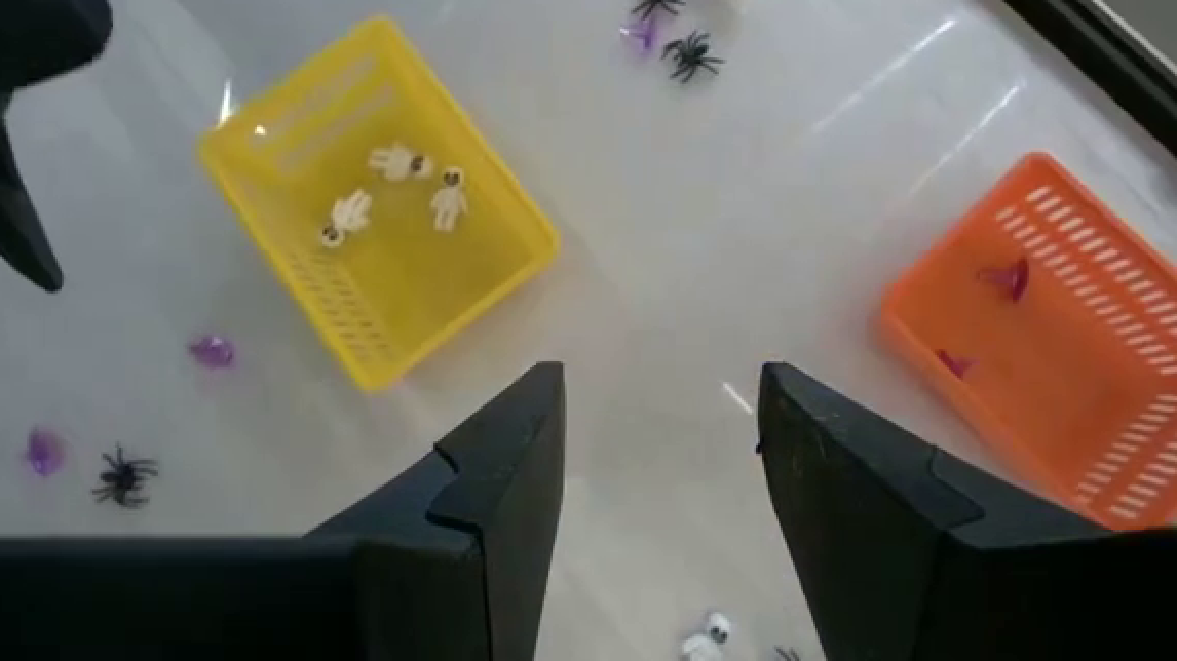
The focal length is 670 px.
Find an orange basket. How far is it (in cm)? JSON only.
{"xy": [1071, 323], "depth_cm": 35.0}
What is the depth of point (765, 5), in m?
0.39
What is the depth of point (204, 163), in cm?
31.2
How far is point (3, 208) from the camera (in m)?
0.23
